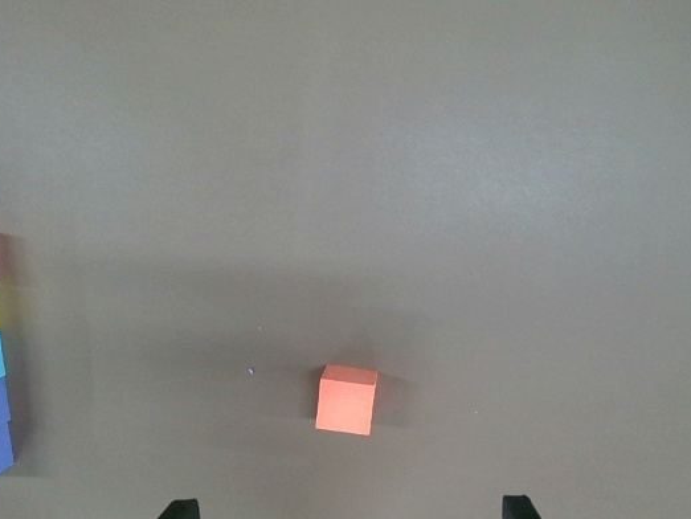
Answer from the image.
Query: Let me know the depth of the orange cube seen at 346,396. (in cm)
Result: 57 cm
Query: Let's figure out how wide the orange cube seen at 346,396 is. (in cm)
Result: 6 cm
